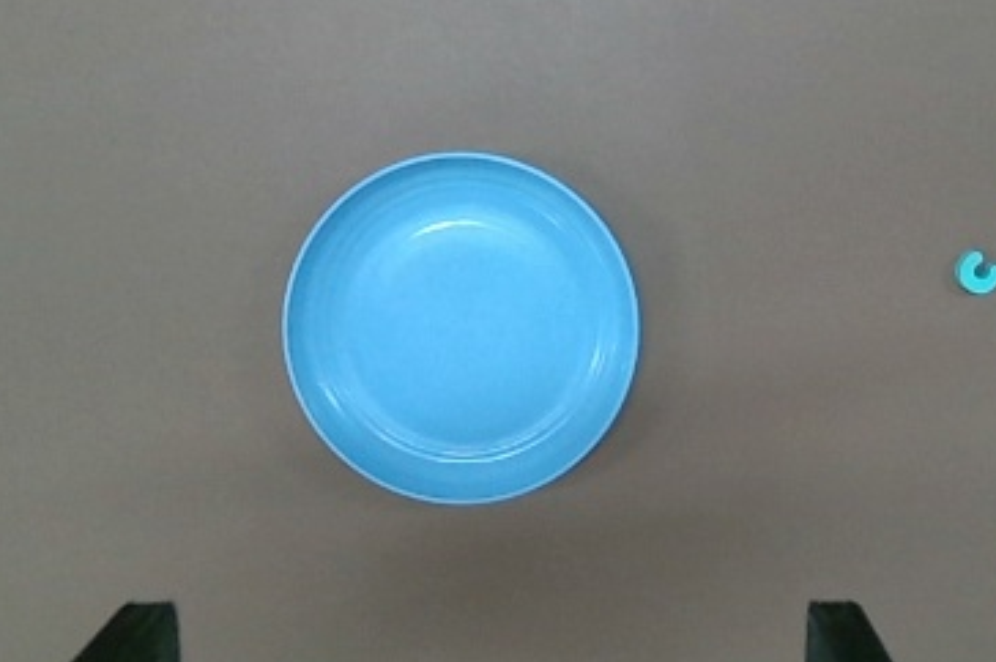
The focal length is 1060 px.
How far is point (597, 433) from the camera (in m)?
0.598
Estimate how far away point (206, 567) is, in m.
0.621
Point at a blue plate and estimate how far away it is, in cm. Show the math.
Location: (461, 318)
Endpoints: (285, 328), (638, 328)
Size in the image = 638 - 285 = 353 px
Physical size ≈ 19.7 cm
Distance from the camera = focal length · physical size / size in the image = 1060 · 19.7 / 353 = 59.2 cm
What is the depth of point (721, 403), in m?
0.621
